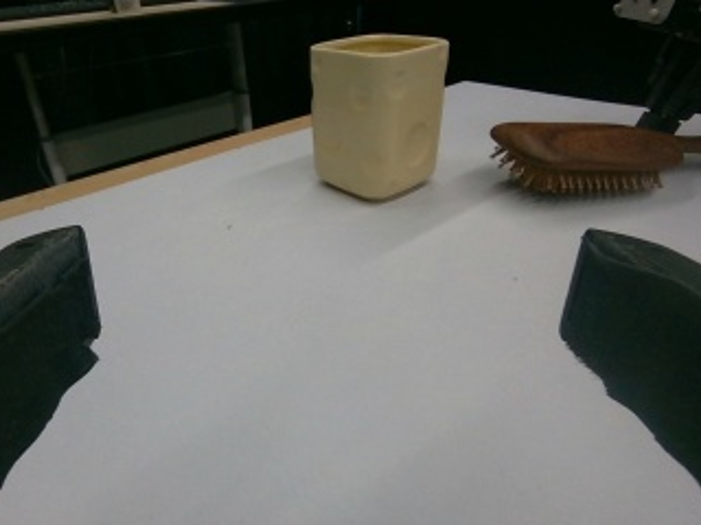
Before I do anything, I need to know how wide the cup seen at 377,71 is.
approximately 0.099 m
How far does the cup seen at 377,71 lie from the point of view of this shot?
approximately 0.316 m
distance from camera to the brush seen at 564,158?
approximately 0.345 m
